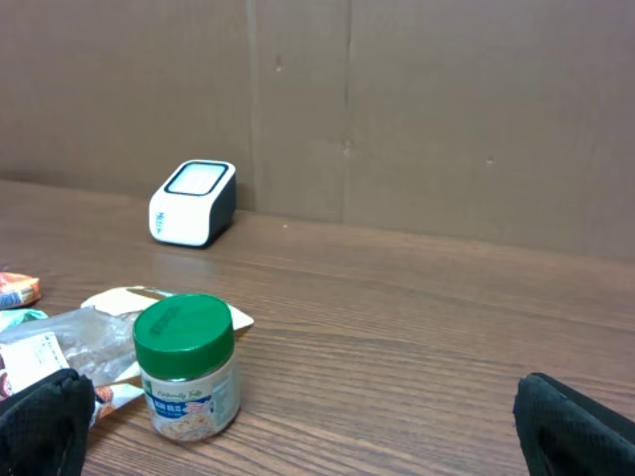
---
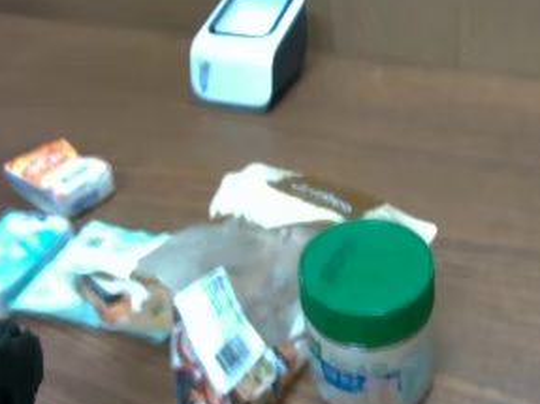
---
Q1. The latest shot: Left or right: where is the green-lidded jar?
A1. right

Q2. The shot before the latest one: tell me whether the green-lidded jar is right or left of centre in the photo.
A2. left

